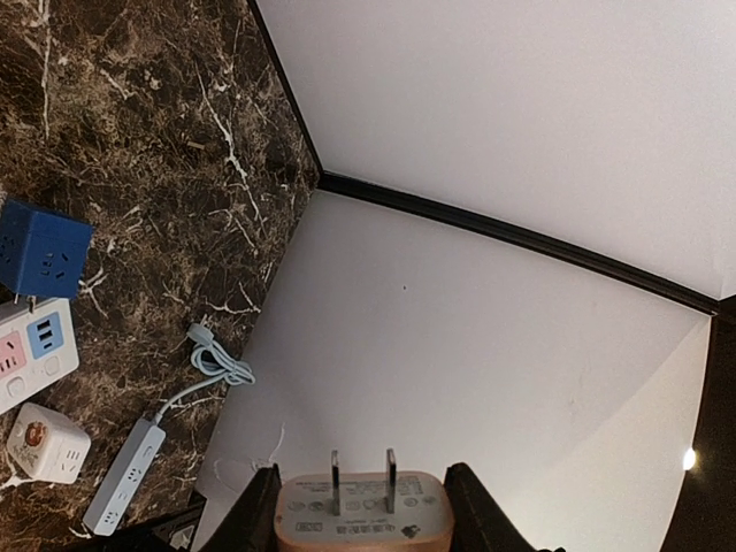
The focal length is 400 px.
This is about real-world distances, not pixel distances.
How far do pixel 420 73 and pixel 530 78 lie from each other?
0.147 m

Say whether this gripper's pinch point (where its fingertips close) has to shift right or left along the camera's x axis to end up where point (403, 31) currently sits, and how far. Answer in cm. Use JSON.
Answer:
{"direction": "right", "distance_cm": 5.2}

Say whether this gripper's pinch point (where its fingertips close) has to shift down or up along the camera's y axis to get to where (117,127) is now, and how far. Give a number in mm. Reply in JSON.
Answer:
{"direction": "up", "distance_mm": 191}

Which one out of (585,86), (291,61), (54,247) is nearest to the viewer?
(54,247)

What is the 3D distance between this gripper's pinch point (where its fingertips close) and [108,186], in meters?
0.351

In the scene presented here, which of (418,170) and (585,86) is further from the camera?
(418,170)

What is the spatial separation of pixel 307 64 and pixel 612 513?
0.969m

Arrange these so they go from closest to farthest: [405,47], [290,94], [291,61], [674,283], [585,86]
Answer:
[585,86] → [405,47] → [291,61] → [290,94] → [674,283]

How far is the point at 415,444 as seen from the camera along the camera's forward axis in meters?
0.676

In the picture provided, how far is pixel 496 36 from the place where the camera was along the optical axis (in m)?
0.371

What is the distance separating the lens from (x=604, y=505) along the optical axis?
1.890ft

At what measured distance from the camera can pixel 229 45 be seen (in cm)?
39.4

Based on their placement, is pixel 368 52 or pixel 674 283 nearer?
pixel 368 52

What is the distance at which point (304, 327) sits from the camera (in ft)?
2.535

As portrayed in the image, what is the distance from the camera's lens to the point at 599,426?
0.630 m

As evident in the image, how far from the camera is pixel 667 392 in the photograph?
2.036 feet

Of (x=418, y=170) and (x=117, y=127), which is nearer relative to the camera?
(x=117, y=127)

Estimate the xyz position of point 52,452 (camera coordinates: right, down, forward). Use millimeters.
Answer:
(-263, 151, 245)

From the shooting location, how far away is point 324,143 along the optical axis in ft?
2.401

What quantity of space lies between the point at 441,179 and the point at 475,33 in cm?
34.9

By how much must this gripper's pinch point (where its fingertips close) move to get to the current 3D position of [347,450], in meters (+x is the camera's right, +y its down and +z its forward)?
(-0.022, 0.268, 0.597)

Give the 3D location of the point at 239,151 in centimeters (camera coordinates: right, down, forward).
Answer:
(-15.9, -16.9, 49.7)

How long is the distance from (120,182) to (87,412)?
0.252 metres

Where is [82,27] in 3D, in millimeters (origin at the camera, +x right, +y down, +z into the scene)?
(-220, -199, 216)

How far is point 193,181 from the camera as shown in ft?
1.409

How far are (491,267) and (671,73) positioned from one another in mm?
515

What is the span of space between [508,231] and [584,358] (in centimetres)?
29.8
